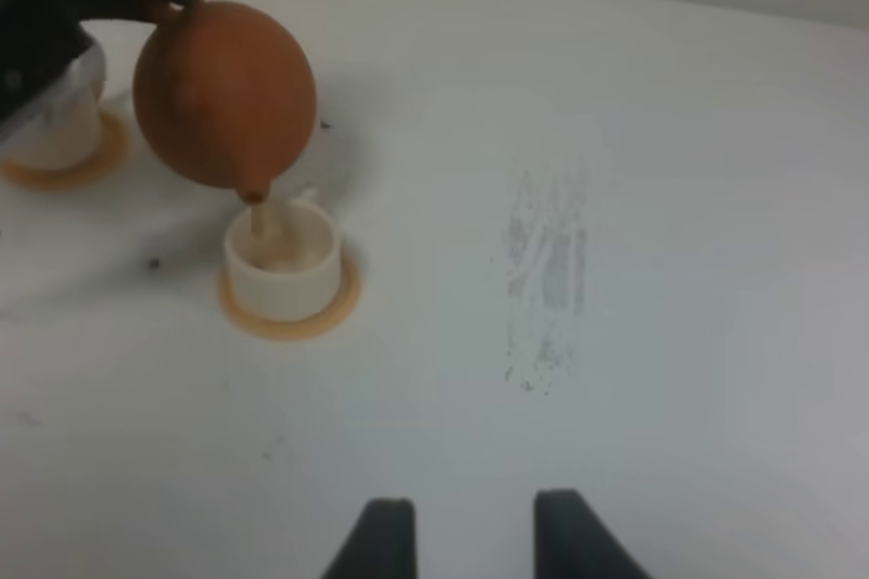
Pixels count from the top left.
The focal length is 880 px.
**Question:** Check whether the brown teapot sits less than 20in away from the jaw tips.
A) Yes
B) No
**Answer:** A

